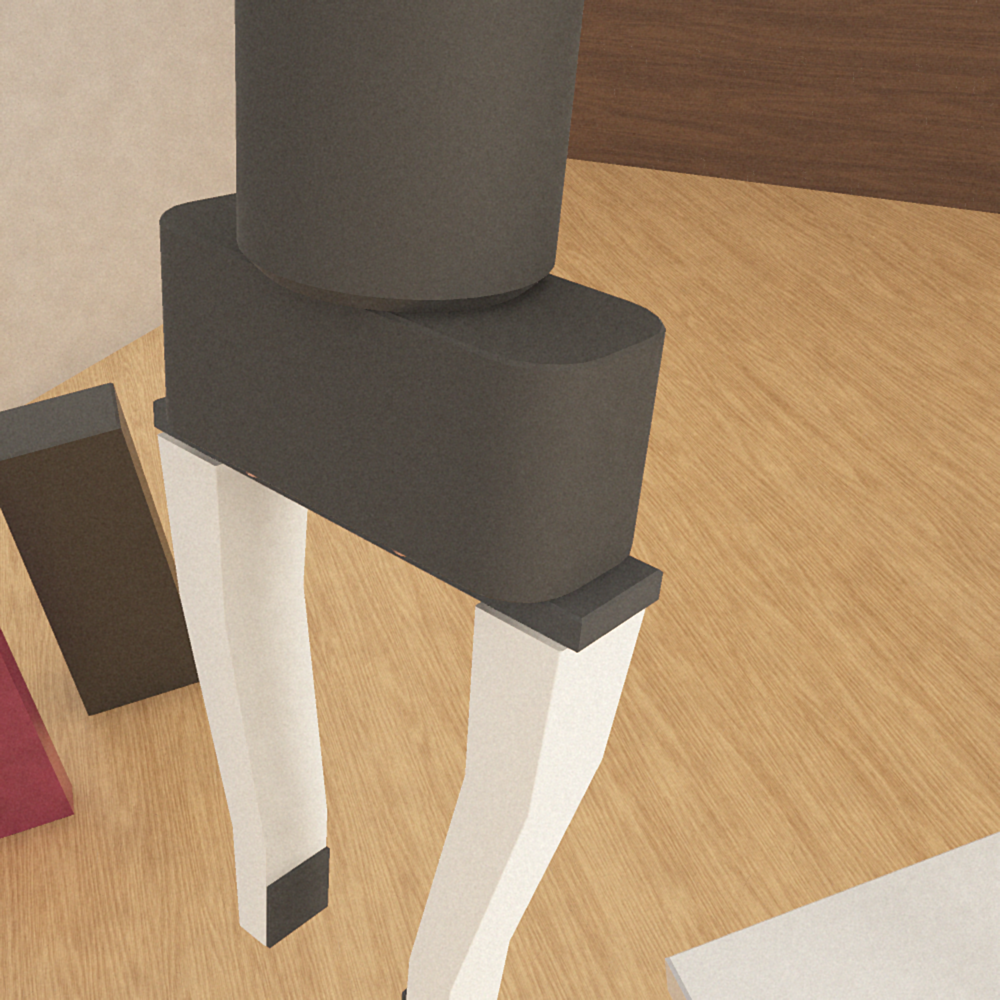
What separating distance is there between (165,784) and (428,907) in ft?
5.138

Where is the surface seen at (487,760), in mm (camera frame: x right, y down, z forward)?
(-2, 42, 209)

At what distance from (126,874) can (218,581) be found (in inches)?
58.17

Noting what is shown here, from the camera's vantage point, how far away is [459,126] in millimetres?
169

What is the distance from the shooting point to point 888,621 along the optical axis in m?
1.787

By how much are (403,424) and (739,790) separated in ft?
4.810

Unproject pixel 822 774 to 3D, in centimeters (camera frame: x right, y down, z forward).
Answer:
(38.9, 33.1, 157.9)

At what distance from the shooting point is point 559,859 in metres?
1.526

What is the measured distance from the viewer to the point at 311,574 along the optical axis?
2.051 metres

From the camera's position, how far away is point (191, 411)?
22.0 cm

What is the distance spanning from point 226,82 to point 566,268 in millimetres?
847

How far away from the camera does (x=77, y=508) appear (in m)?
1.670

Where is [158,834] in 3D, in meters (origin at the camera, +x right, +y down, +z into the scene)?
(-0.428, 0.419, 1.642)

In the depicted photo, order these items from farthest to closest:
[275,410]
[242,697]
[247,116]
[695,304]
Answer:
[695,304]
[242,697]
[275,410]
[247,116]

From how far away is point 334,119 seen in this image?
169 mm

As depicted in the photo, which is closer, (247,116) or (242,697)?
(247,116)

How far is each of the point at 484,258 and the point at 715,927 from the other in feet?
4.456

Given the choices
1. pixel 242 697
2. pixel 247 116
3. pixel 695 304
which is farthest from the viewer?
pixel 695 304

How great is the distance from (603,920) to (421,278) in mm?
1369

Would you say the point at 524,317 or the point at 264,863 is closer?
the point at 524,317

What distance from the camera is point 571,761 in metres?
0.211

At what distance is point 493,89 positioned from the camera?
0.169m

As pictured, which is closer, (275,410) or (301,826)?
(275,410)
